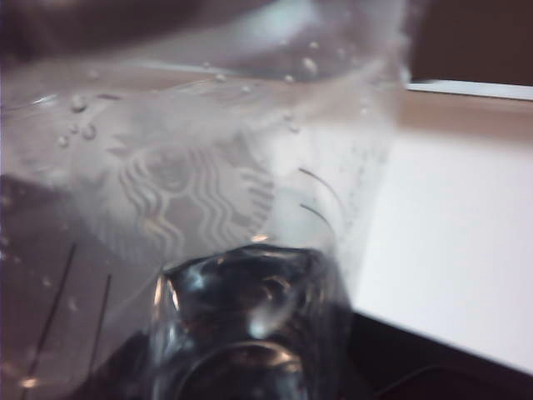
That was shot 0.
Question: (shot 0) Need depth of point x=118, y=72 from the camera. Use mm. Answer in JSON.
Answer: {"result_mm": 281}

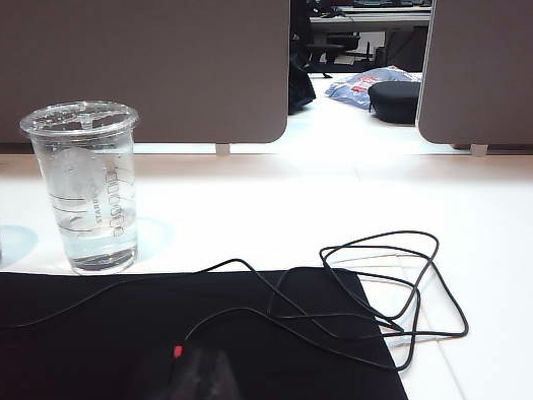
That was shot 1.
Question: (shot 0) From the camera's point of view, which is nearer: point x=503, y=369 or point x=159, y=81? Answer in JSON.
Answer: {"result": "point x=503, y=369"}

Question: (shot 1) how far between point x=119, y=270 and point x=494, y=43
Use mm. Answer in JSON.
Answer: {"result_mm": 591}

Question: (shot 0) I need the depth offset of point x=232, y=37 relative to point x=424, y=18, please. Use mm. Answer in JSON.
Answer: {"result_mm": -124}

